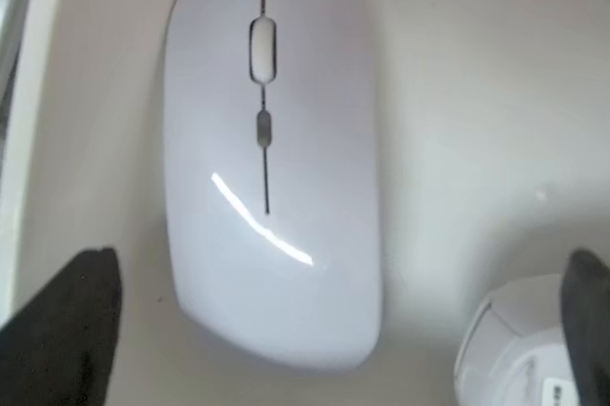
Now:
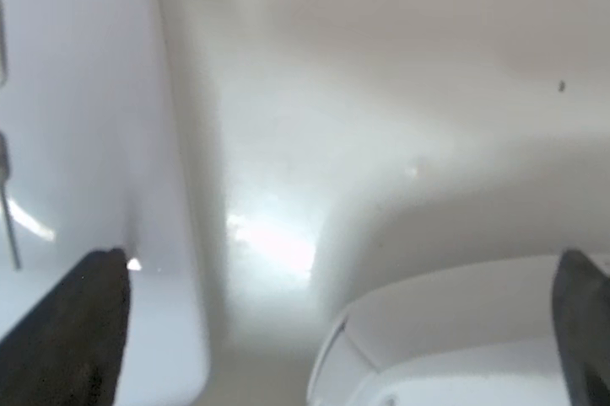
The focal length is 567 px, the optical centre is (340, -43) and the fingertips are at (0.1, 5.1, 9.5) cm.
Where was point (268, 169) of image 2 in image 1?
[432, 181]
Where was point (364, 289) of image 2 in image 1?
[503, 282]
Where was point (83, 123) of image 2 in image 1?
[322, 112]
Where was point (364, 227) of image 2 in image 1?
[500, 238]
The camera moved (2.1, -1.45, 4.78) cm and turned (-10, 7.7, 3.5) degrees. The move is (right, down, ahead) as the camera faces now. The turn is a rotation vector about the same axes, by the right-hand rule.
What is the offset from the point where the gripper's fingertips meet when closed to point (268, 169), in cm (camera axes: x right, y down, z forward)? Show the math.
In image 1: (432, 181)
Lens distortion: small
Without the rotation = (432, 181) rotated by (10, -7.7, -3.5) degrees = (362, 67)
Disparity in y = 67 - 169 = -102 px
Pixels from centre = 67 - (-43) = 110 px
Depth = (focal length * move down - pixels from centre * move ahead) / disparity = (567 * (-1.45) - 110 * 4.78) / (-102) = (-822.15 - 525.8) / (-102) = -1347.95 / (-102) = 13.2 cm
Right of the camera: about -1.7 cm
Down from the camera: about 4.6 cm
From the fingertips = (right, down, depth) - fingertips = (-1.7, 4.6, 13.2) - (0.1, 5.1, 9.5) = (-1.8, -0.5, 3.7) cm
If I closed now, would that point be between the fingertips? no
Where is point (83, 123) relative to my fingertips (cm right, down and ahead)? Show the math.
In image 1: (322, 112)
Lens distortion: small
Without the rotation = (322, 112) rotated by (10, -7.7, -3.5) degrees = (253, 14)
Disparity in x = 253 - 83 = 170 px
Pixels from centre = 253 - 340 = -87 px
Depth = (focal length * move right - pixels from centre * move ahead) / disparity = (567 * 2.1 - (-87) * 4.78) / 170 = (1190.7 - (-415.86)) / 170 = 1606.56 / 170 = 9.5 cm
Right of the camera: about -4.3 cm
Down from the camera: about 2.6 cm
From the fingertips = (right, down, depth) - fingertips = (-4.3, 2.6, 9.5) - (0.1, 5.1, 9.5) = (-4.4, -2.5, 0.0) cm
If I closed now, would that point be between the fingertips? no
